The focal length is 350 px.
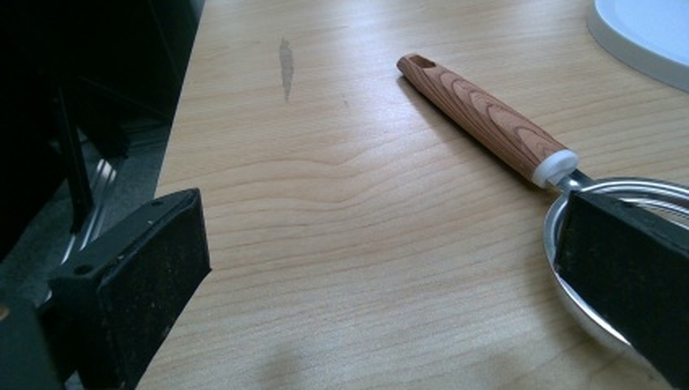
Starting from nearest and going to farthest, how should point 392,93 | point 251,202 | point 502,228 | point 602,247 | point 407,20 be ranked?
point 602,247
point 502,228
point 251,202
point 392,93
point 407,20

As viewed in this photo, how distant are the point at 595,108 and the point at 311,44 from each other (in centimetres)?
19.2

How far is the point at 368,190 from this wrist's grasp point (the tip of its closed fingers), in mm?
50

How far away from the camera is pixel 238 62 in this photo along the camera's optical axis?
0.261m

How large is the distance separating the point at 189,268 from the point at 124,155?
138.1cm

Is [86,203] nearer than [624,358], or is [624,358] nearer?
[624,358]

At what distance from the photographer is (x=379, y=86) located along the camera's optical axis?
0.220 metres

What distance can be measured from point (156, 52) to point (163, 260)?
1.333 m

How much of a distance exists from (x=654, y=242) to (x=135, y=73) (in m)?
1.464

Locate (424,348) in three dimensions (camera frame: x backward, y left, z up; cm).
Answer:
(-11.4, -2.6, -5.0)

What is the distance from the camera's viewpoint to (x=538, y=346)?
0.111m

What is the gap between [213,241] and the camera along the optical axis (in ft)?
0.498

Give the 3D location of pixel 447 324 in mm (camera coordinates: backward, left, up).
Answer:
(-119, -35, -43)

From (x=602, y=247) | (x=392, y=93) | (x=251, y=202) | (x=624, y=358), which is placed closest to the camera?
(x=602, y=247)

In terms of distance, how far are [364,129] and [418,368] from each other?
12.3cm

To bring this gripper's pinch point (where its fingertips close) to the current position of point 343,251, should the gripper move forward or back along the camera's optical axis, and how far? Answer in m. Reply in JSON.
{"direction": "forward", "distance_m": 0.028}

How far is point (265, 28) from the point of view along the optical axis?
11.73 inches

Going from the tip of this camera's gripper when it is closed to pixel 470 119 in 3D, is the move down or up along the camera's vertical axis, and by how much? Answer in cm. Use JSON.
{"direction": "up", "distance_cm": 4.4}

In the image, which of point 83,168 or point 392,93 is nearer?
point 392,93

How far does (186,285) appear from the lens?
0.079 m

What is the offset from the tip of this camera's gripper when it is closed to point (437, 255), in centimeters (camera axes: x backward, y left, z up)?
(-2.3, -2.6, -1.6)

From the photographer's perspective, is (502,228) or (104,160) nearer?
(502,228)

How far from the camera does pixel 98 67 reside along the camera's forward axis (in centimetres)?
119.2

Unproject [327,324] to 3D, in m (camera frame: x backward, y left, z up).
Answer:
(-0.123, 0.006, -0.045)

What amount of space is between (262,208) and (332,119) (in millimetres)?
71

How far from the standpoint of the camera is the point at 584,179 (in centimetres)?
13.7

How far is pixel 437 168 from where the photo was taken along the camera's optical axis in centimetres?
16.7
